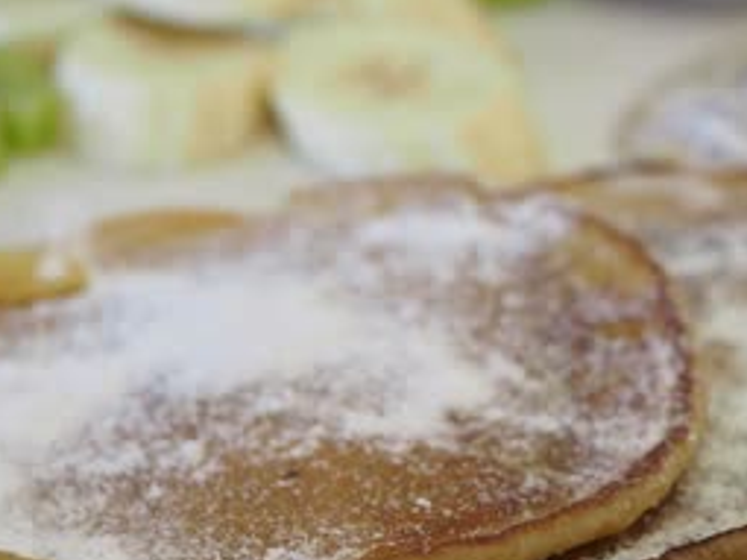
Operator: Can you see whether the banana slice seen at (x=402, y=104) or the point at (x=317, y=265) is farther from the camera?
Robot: Of the banana slice seen at (x=402, y=104) and the point at (x=317, y=265), the camera is farther from the banana slice seen at (x=402, y=104).
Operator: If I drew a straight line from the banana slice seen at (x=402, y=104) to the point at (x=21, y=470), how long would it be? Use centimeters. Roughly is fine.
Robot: The Euclidean distance from the banana slice seen at (x=402, y=104) to the point at (x=21, y=470) measures 12 cm.
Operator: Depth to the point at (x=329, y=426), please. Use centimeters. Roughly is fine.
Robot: The point at (x=329, y=426) is at a depth of 24 cm.
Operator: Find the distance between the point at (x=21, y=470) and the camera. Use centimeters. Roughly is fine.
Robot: The camera sees the point at (x=21, y=470) at a depth of 24 cm.
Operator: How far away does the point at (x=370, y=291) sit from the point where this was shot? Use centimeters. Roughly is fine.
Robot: The scene depth at the point at (x=370, y=291) is 26 cm.
